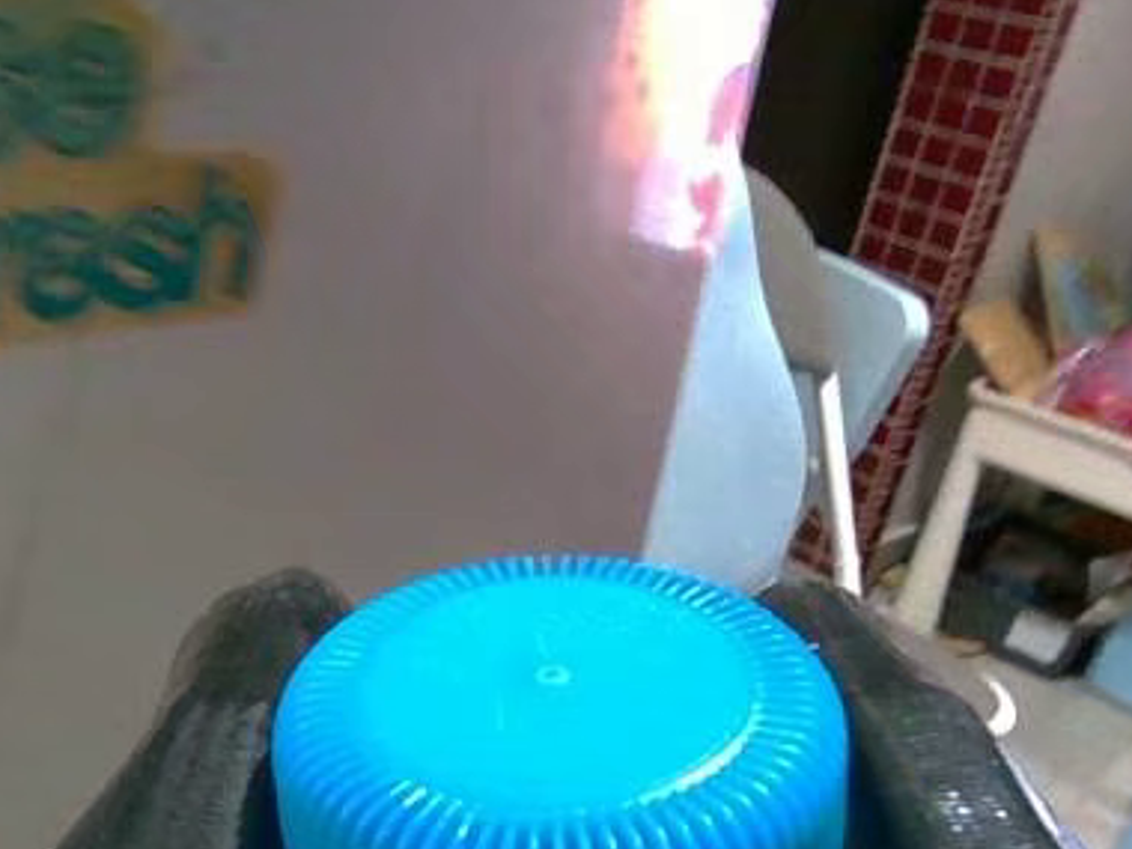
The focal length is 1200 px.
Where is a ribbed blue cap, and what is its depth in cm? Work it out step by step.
Position in the image: (561, 773)
Endpoints: (284, 829), (841, 829)
Size in the image = 841 - 284 = 557 px
Real size ≈ 3.0 cm
Distance from the camera = focal length * real size / size in the image = 1200 * 3.0 / 557 = 6.5 cm
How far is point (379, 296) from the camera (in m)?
0.378
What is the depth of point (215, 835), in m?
0.063
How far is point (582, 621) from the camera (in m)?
0.075
